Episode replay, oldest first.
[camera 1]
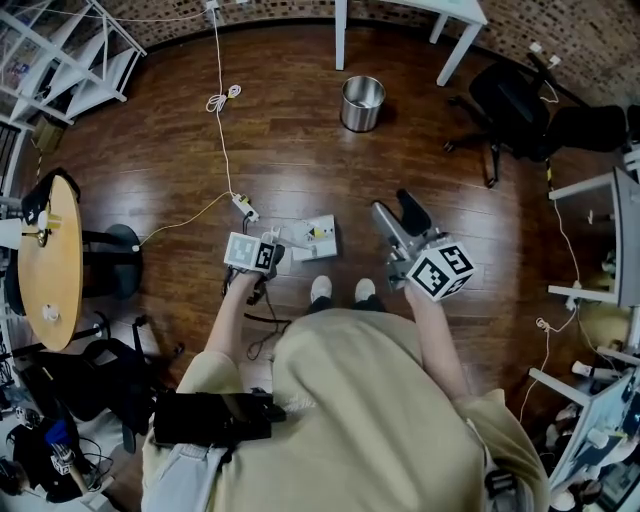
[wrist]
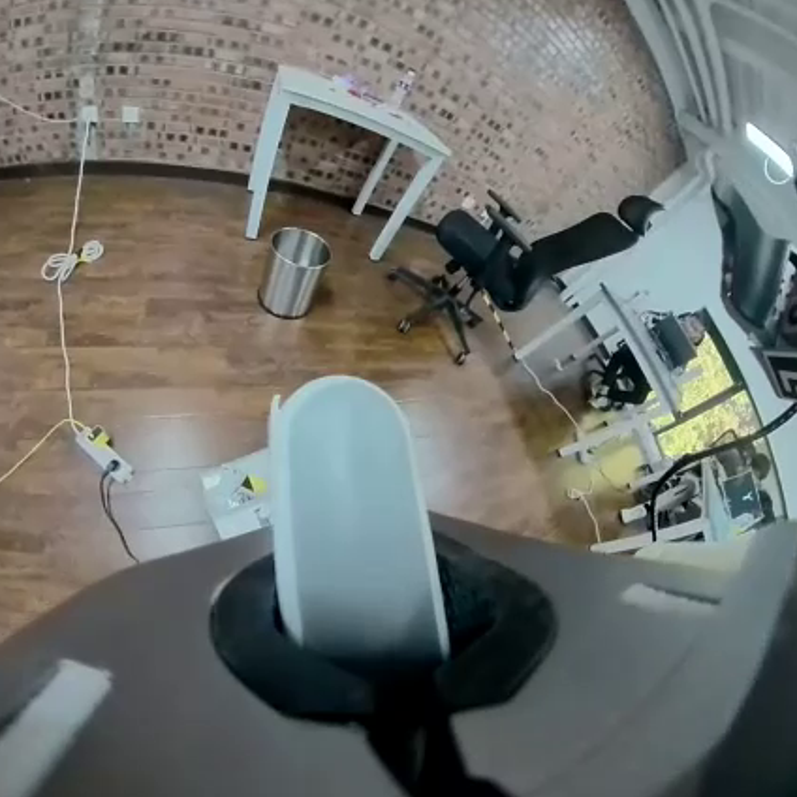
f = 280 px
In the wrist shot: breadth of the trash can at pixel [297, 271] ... 204 mm.
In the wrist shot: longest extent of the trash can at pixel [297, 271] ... 371 mm.
